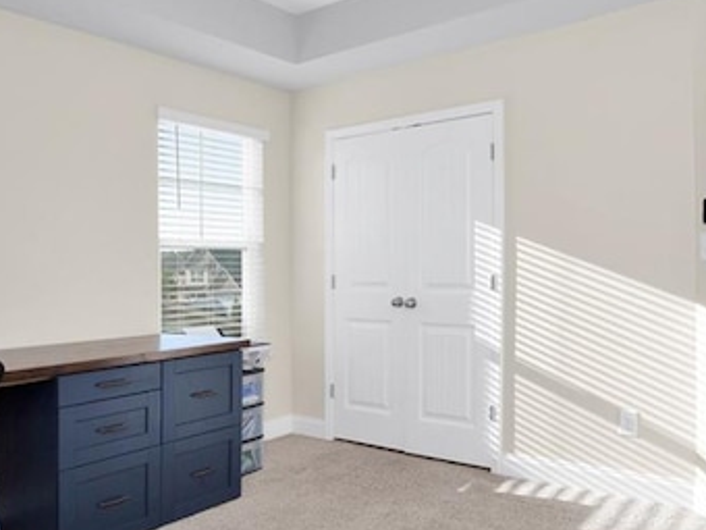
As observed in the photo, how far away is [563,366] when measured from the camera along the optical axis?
3261 mm

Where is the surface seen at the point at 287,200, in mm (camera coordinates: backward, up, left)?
(-4599, 456, 448)

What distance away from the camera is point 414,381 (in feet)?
12.8

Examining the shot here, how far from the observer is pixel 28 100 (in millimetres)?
3310

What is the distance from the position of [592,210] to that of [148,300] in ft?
8.31

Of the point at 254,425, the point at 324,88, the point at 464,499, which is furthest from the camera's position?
the point at 324,88

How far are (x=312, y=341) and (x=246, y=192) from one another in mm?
1120

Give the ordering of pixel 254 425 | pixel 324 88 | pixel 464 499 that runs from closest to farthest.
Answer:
pixel 464 499
pixel 254 425
pixel 324 88

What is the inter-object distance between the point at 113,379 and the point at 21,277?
0.88m

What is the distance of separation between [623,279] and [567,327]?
0.39 m

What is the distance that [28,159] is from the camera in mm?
3307

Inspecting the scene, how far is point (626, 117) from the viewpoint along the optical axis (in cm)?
305

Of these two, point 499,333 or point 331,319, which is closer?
point 499,333

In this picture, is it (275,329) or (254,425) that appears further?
(275,329)

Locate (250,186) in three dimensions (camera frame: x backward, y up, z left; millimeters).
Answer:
(-4403, 532, 678)

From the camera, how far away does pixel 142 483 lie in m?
2.88

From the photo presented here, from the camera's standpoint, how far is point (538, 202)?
3378 mm

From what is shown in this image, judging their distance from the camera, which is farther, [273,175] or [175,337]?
[273,175]

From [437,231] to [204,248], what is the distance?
4.86 feet

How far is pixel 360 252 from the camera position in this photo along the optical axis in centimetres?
420

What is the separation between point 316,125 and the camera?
448cm

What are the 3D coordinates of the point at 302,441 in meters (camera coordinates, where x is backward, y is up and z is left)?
(-4.32, -1.20, 0.33)

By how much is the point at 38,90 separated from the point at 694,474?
3.70 meters
